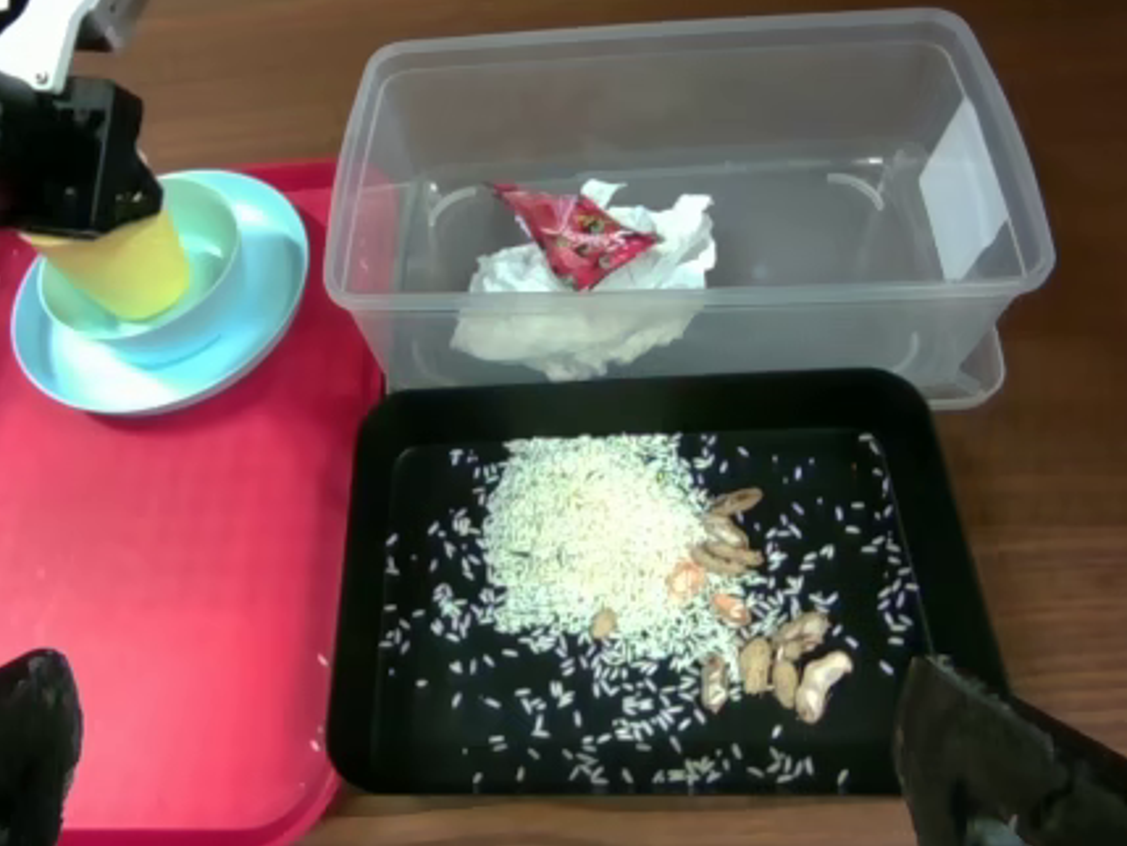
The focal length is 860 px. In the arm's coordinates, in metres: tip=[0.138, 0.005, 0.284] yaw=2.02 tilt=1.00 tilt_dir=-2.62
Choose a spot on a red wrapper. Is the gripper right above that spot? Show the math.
Red wrapper: pixel (589, 243)
Where the gripper would land: below the picture
Offset right in the picture ≈ 0.027 m
Offset up in the picture ≈ 0.279 m
Picture right, in the arm's axes = (cos(yaw), sin(yaw)) = (cos(2.02), sin(2.02)) = (-0.434, 0.901)
Picture up, in the arm's axes = (-sin(yaw), cos(yaw)) = (-0.901, -0.434)
Move = offset right * picture right + offset up * picture up = 0.027 * (-0.434, 0.901) + 0.279 * (-0.901, -0.434) = (-0.263, -0.097) m
Target = tip + move = (0.138, 0.005) + (-0.263, -0.097) = (-0.125, -0.092) m
Length of the move = sqrt((-0.263)^2 + (-0.097)^2) = 0.280 m
Lined up (within 0.02 m)? 0.280 >= 0.02, so no
